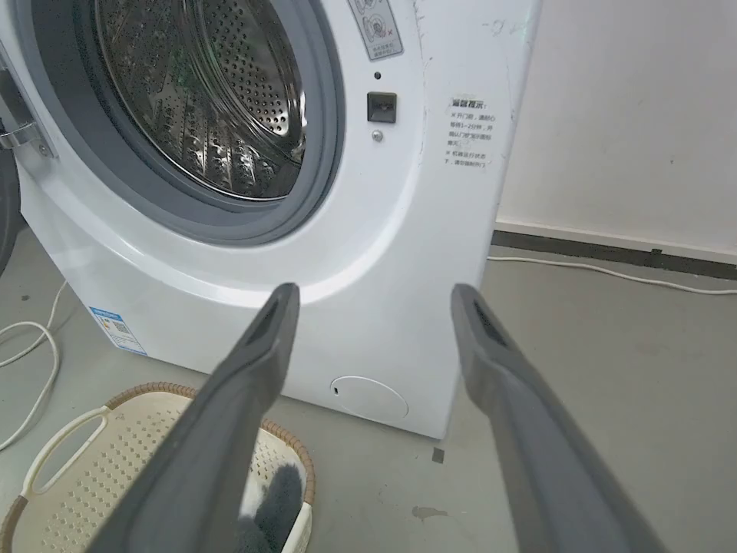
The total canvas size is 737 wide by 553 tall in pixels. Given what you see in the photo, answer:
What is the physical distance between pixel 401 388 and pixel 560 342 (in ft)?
1.272

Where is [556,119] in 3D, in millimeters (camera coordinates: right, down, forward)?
(360, -302, 717)

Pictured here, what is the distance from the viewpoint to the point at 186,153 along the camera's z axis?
527 mm

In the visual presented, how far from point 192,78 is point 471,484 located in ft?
2.381

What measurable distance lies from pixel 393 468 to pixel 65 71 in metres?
0.633

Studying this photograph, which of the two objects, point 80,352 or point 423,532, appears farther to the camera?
point 80,352

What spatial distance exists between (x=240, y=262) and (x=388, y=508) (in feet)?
1.261

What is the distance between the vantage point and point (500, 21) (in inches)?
8.43

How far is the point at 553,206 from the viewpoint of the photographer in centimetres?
82.7

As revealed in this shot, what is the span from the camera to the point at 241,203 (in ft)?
1.608

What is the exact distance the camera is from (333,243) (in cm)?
38.7

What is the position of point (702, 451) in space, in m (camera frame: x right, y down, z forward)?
(0.501, 0.262, 0.548)

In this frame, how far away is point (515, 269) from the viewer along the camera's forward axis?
2.824 feet

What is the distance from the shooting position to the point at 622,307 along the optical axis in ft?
2.500

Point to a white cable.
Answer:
[655,282]

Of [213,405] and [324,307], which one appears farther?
[324,307]

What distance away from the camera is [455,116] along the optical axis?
25.5 cm
